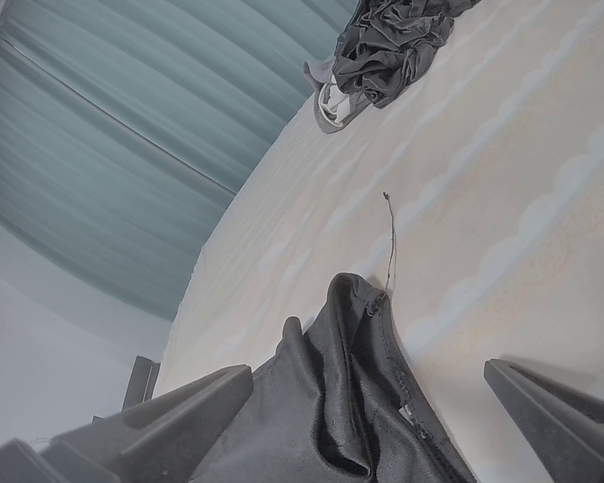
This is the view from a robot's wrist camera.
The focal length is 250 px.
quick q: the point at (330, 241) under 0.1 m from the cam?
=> No.
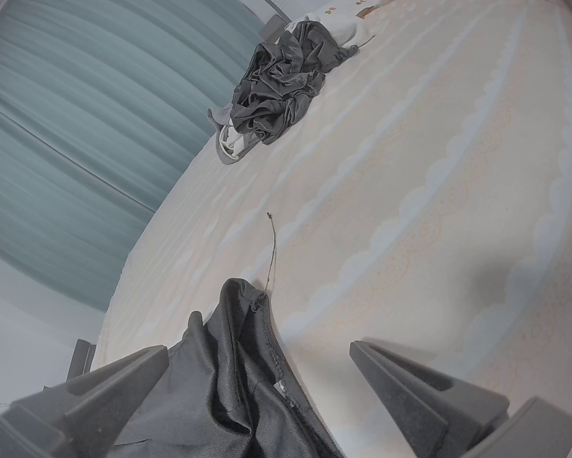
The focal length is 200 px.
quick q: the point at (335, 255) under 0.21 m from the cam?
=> Yes.
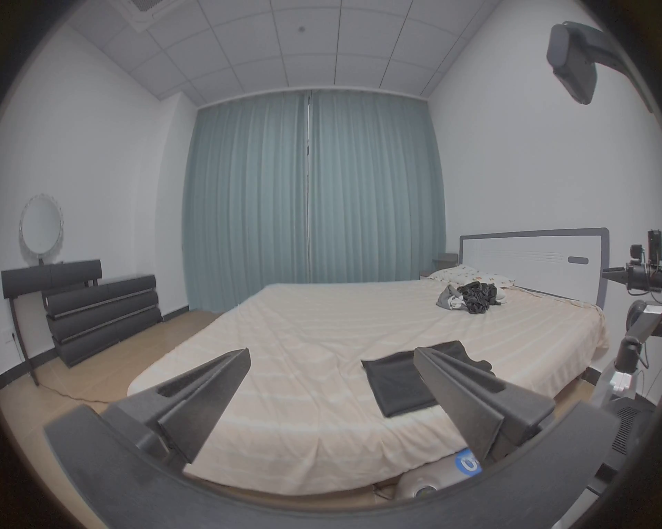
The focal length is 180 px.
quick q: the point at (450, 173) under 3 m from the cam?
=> Yes.
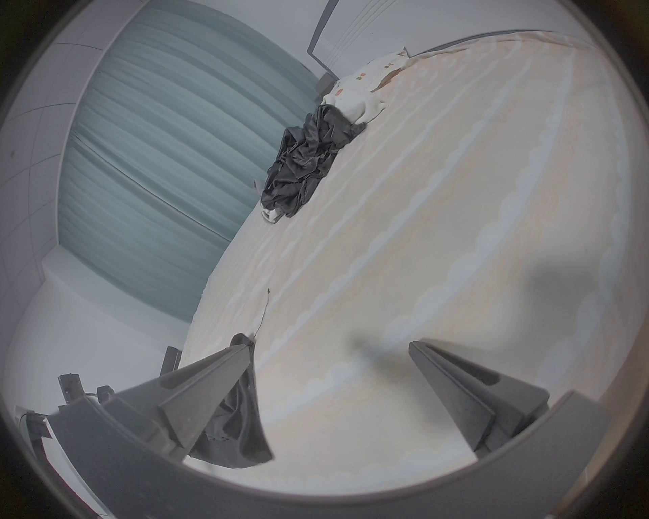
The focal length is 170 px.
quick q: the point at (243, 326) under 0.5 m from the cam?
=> Yes.
